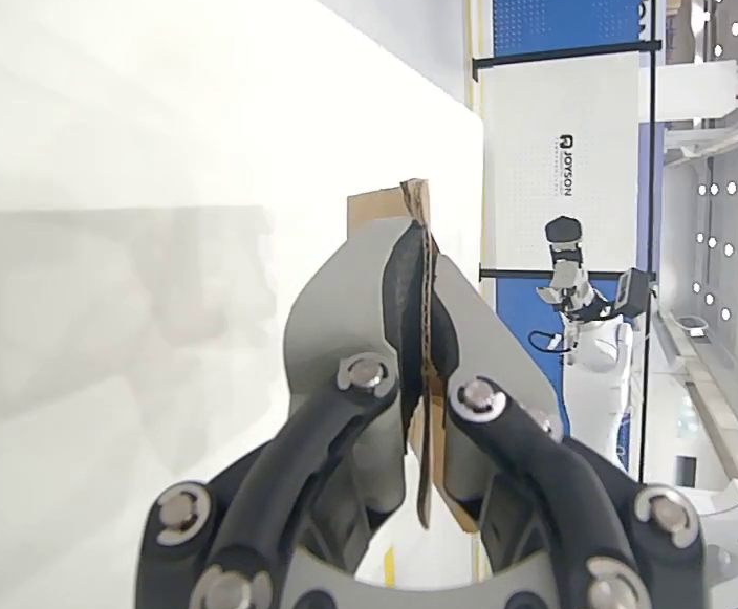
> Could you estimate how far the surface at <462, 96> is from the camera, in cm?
Approximately 308.1 centimetres.
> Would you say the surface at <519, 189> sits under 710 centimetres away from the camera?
yes
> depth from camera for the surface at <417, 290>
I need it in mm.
Close to 122 millimetres.
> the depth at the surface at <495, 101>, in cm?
Its depth is about 330.1 centimetres.
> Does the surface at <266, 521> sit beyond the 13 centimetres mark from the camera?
no
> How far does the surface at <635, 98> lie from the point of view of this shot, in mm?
Roughly 2866 millimetres.
